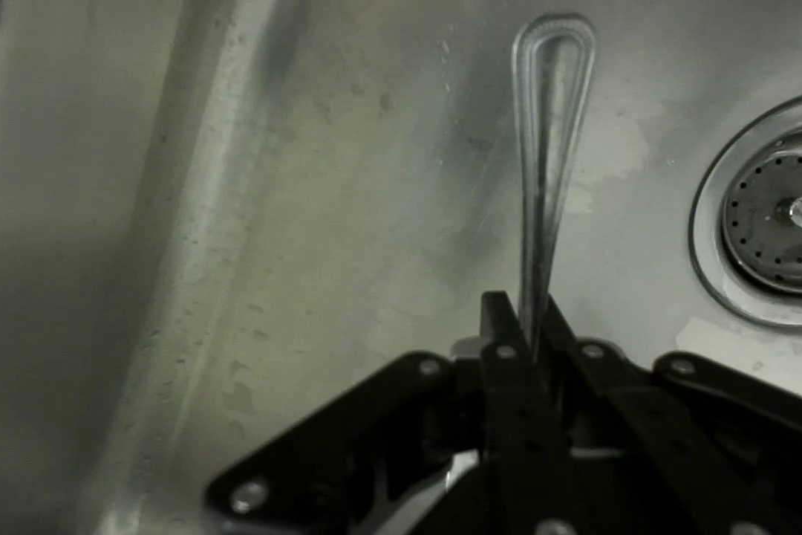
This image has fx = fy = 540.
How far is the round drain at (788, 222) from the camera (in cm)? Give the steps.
Physical span ≈ 10.9 cm
Edge pixels: (788, 102), (788, 327)
Span in pixels = 327 - 102 = 225 px
Depth = focal length * physical span / span in pixels = 540 * 10.9 / 225 = 26.2 cm
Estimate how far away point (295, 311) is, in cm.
28.7
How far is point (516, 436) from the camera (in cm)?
9.2
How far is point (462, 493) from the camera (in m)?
0.088
